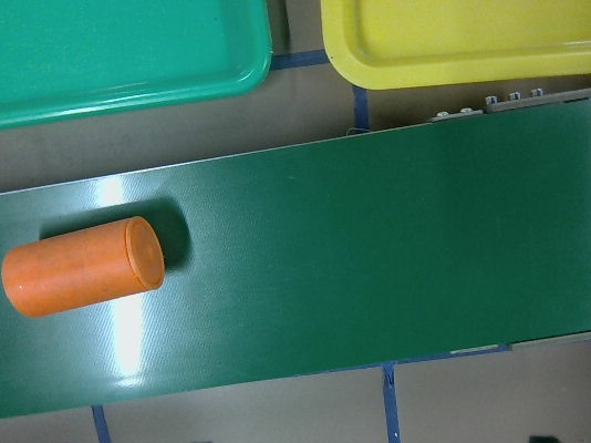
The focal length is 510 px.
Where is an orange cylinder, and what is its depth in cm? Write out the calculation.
Position in the image: (110, 260)
Opposite edges: (73, 233), (91, 304)
Apparent size = sqrt((91 - 73)^2 + (304 - 233)^2) = 73 px
True size: about 4.4 cm
Distance = focal length * true size / apparent size = 510 * 4.4 / 73 = 30.7 cm
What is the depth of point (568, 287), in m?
0.33
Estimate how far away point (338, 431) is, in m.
0.43
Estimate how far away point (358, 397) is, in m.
0.42
